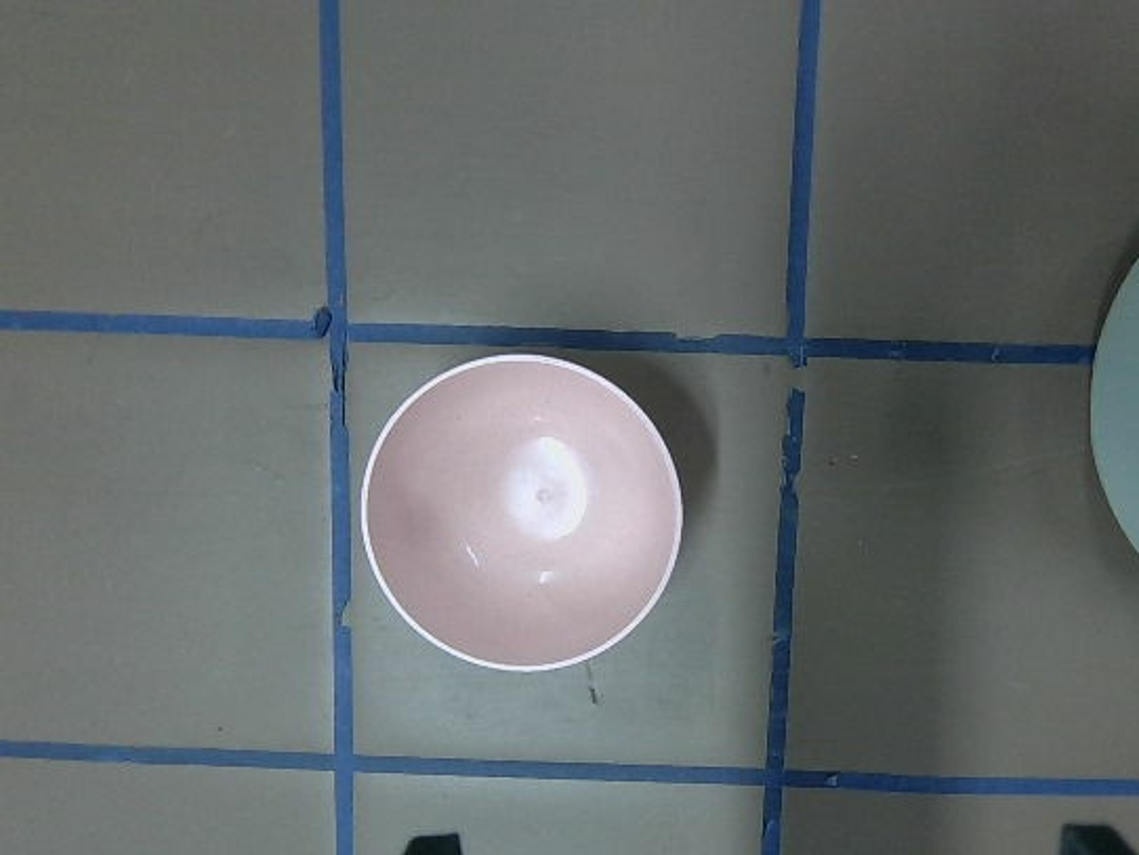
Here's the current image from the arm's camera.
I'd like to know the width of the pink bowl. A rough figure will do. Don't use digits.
Fifteen centimetres
